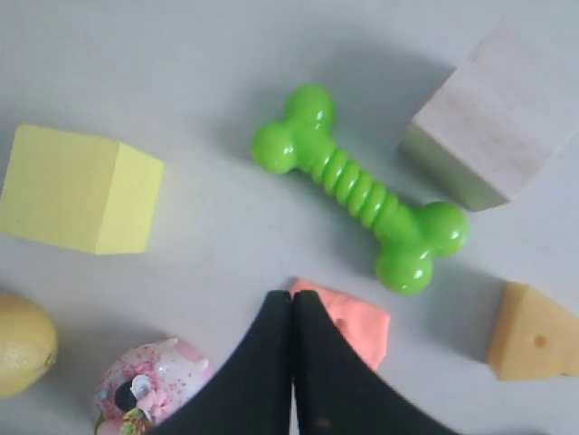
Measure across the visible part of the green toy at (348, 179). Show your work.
Physical size ≈ 11.5 cm
Edges: (283, 119), (432, 256)
Apparent size = sqrt((432 - 283)^2 + (256 - 119)^2) = 202 px
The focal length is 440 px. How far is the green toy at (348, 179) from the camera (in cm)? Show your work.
Depth = focal length * physical size / apparent size = 440 * 11.5 / 202 = 25.0 cm
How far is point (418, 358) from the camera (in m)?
0.268
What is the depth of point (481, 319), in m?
0.266
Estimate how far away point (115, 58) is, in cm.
30.4
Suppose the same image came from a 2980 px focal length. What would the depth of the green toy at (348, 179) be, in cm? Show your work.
Depth = focal length * physical size / apparent size = 2980 * 11.5 / 202 = 169.7 cm
